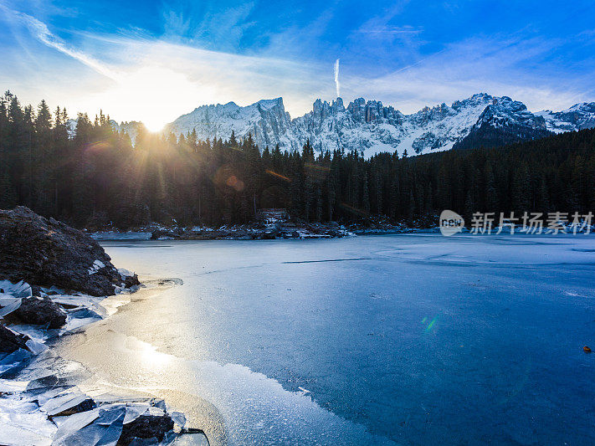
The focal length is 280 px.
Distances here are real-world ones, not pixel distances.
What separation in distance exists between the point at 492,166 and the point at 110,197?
84.4m

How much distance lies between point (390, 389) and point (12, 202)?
5379 cm

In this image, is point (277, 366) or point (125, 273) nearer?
point (277, 366)

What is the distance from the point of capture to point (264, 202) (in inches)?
2357

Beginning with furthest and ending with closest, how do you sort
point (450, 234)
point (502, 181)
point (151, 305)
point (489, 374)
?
point (502, 181) > point (450, 234) > point (151, 305) > point (489, 374)

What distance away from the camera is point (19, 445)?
2060mm

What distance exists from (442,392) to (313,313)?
3371 millimetres

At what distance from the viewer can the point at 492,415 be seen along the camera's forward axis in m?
2.89

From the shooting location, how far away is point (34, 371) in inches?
141

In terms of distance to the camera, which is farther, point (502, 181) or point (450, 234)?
point (502, 181)

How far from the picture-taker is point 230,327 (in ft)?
18.0

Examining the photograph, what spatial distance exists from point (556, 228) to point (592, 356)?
65.9 meters

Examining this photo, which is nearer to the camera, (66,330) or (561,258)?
(66,330)

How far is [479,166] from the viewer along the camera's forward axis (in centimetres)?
7697

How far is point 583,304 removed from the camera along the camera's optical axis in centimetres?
687

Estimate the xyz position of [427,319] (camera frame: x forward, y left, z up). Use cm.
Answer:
(587, -266, -198)

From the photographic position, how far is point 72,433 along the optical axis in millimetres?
2262

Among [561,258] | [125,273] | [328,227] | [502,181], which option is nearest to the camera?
[125,273]

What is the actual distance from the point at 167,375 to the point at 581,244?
32.2 meters

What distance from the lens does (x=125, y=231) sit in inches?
1842

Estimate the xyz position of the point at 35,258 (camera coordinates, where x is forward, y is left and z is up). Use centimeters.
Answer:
(735, 702, -96)

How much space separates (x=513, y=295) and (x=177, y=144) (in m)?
70.4

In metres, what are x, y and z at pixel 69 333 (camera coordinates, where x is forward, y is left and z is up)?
(5.03, 4.16, -2.01)
